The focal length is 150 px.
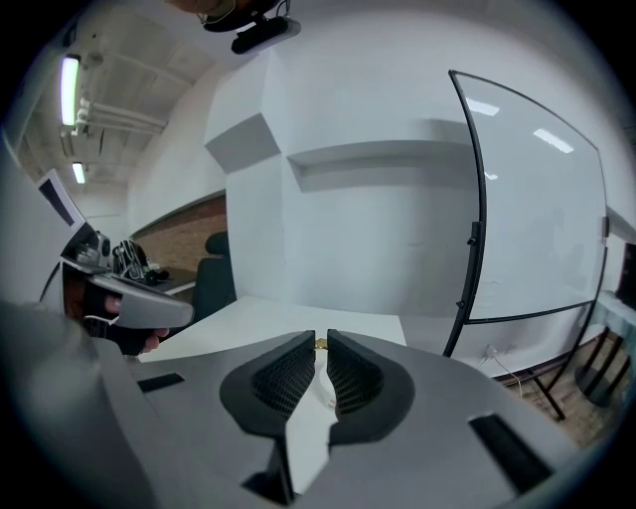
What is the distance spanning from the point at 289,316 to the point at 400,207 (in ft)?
2.337

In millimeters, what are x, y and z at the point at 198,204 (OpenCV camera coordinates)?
(-1084, -449, 1090)

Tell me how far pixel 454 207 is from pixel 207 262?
1593 mm

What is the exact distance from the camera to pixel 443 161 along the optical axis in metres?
0.533

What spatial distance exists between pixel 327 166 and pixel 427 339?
3.685 ft

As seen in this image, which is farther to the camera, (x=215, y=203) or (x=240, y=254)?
(x=215, y=203)

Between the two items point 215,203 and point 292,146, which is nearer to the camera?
point 292,146

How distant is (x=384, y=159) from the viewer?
0.628m

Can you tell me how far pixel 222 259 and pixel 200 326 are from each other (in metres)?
0.590

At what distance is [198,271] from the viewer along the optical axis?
3.267 feet

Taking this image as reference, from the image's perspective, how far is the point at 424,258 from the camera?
0.649m

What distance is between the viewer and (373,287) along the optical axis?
75.6cm

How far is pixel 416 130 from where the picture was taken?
43.4 centimetres

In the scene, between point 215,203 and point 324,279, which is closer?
point 324,279

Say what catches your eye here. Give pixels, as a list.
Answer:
- spoon (318, 345)

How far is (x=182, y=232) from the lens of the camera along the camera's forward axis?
129.7 cm

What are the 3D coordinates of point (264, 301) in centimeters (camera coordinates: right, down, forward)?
(-28.4, 24.4, 73.3)

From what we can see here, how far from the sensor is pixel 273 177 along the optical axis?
63.5 cm
